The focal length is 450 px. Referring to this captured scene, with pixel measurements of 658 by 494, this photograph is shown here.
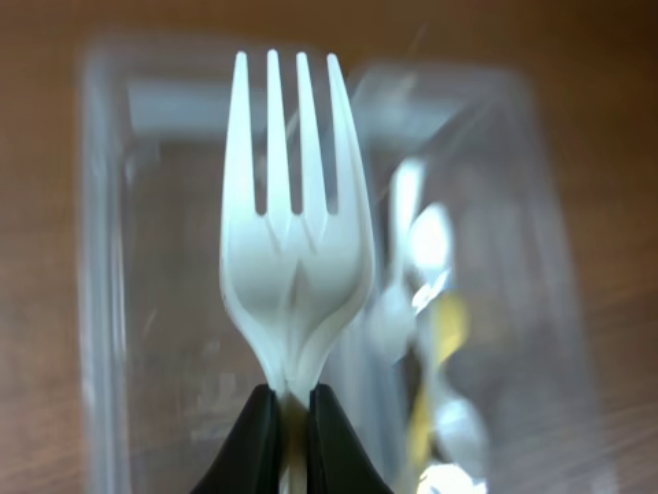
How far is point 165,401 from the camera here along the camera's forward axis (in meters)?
0.273

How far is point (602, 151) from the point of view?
1.505 feet

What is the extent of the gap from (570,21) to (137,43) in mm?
430

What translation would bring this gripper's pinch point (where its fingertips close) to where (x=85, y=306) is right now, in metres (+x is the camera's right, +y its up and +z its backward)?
(-0.144, -0.003, -0.171)

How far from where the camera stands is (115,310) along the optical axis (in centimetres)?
27.2

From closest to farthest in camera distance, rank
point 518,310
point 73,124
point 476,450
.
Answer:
1. point 73,124
2. point 476,450
3. point 518,310

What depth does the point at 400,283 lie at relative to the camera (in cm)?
35.0

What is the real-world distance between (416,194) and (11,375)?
30.8cm

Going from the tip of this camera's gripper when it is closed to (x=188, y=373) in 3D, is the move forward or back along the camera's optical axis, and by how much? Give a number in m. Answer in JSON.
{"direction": "forward", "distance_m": 0.186}

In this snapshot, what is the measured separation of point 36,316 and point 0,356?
0.094 ft

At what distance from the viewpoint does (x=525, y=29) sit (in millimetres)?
450

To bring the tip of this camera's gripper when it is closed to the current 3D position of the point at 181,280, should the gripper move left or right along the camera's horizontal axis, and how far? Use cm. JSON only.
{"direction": "left", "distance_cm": 9.0}

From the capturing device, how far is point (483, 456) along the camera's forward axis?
35.0 cm

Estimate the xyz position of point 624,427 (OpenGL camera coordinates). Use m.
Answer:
(0.259, -0.159, -0.407)

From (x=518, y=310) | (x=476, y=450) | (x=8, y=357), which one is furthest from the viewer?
(x=518, y=310)

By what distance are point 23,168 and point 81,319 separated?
0.336 ft

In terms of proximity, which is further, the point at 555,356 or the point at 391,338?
the point at 555,356

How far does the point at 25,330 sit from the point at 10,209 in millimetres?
75

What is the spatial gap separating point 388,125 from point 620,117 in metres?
0.275

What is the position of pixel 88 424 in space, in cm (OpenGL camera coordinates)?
(-14.5, -10.7, -25.6)

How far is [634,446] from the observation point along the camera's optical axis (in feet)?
1.336

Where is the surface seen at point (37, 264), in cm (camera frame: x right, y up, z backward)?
(-17.9, -1.1, -26.0)

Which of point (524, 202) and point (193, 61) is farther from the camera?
point (524, 202)

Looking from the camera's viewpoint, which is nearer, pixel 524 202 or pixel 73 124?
pixel 73 124

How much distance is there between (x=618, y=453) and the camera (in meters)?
0.400

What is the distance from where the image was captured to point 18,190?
0.862 feet

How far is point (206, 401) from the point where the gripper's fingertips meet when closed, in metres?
0.211
